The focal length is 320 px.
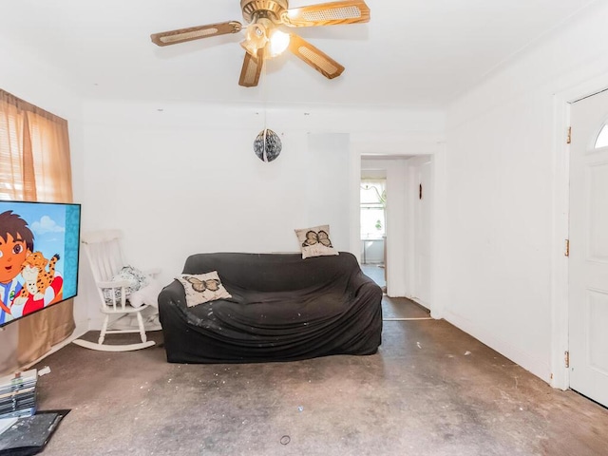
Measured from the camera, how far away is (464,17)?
205cm

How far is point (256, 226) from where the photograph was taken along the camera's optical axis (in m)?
3.76

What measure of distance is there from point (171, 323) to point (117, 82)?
2273 millimetres

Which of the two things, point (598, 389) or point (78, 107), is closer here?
point (598, 389)

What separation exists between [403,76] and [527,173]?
52.6 inches

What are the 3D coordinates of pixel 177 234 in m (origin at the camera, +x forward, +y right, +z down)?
(3.67, -1.44, 0.07)

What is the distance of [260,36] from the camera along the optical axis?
1567 mm

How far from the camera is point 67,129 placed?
10.5 ft

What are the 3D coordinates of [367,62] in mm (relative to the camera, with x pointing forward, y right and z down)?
(2631, 515, -1353)

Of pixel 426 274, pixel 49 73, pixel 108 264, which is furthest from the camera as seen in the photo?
pixel 426 274

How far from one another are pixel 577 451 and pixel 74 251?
3394 mm

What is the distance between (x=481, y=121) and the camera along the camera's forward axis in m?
3.11

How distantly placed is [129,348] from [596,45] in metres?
4.17

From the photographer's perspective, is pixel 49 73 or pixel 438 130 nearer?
pixel 49 73

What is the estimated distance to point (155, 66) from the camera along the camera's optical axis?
8.84ft

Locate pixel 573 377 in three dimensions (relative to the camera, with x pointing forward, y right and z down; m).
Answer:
(2.19, 1.83, 1.02)

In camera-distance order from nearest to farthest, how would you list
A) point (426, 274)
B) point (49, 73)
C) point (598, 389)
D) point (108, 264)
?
point (598, 389) → point (49, 73) → point (108, 264) → point (426, 274)

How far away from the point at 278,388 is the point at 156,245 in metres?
2.22

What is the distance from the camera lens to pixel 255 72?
6.97ft

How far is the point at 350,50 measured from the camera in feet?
8.00

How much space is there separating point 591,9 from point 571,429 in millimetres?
2468

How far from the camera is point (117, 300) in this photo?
3.06 metres

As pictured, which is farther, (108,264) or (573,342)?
(108,264)
